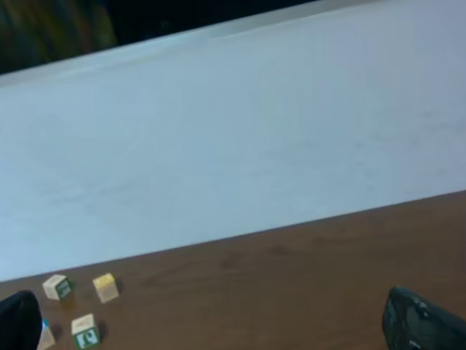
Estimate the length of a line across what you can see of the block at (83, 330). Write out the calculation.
True size ≈ 4.2 cm
Edge pixels: (80, 317), (89, 348)
Apparent size = √((89 - 80)² + (348 - 317)²) = 32 px
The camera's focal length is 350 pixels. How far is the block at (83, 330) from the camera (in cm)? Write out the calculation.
Depth = focal length × true size / apparent size = 350 × 4.2 / 32 = 45.9 cm
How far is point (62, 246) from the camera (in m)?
0.67
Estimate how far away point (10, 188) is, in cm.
62.7
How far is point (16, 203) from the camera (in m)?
0.64
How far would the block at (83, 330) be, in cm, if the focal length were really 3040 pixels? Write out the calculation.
Depth = focal length × true size / apparent size = 3040 × 4.2 / 32 = 399.0 cm
